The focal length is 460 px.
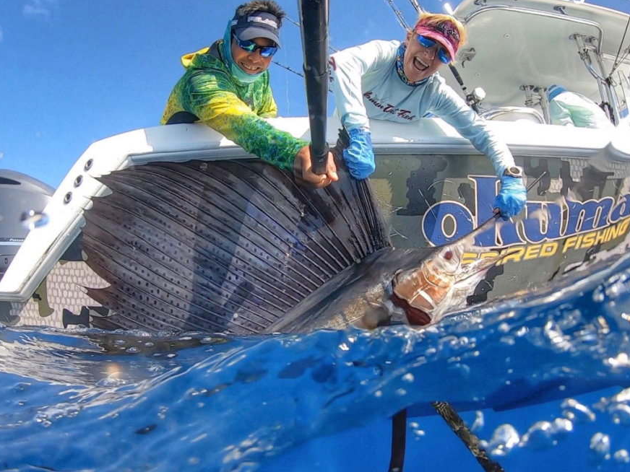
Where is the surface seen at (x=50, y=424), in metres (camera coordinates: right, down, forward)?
(-0.89, 0.64, 1.54)

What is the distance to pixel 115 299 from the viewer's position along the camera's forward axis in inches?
82.4

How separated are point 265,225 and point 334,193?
0.37 meters

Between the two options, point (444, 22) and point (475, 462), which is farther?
point (444, 22)

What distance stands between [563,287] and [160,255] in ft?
5.80

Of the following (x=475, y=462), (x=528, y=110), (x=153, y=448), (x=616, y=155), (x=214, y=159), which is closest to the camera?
(x=153, y=448)

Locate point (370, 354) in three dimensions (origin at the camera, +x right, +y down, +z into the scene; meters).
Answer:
(0.21, 0.45, 1.76)

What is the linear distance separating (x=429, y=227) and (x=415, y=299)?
91 cm

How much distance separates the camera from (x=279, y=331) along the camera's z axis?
2024 mm

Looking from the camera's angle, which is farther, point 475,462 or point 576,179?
point 576,179

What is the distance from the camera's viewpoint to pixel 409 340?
179 centimetres

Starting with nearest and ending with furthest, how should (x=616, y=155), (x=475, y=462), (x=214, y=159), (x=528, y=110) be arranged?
(x=475, y=462)
(x=214, y=159)
(x=616, y=155)
(x=528, y=110)

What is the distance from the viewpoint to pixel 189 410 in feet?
5.27

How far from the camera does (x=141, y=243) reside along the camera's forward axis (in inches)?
80.3

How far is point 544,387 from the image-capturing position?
201 centimetres

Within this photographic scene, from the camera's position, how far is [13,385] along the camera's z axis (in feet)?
5.37

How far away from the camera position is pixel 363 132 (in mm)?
2321

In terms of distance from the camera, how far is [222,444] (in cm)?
164

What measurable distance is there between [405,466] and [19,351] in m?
1.73

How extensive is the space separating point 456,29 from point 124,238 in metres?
2.07

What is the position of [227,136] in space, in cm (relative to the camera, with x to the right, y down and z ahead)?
(-42, -48, 224)

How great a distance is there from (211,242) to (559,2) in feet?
17.2
